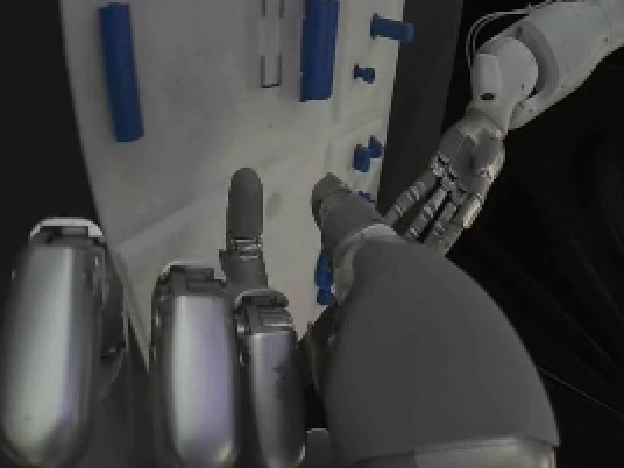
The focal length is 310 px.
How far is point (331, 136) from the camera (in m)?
0.30
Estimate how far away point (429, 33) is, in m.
0.47
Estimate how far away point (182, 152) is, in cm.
17.5
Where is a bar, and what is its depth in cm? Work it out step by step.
Position in the image: (122, 71)
Edges: (112, 3), (128, 139)
Size in the image = √((128 − 112)² + (139 − 3)²) = 137 px
Actual size ≈ 5.1 cm
Depth = focal length × actual size ÷ size in the image = 310 × 5.1 ÷ 137 = 11.5 cm
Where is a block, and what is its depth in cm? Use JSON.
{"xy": [315, 43], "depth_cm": 20.1}
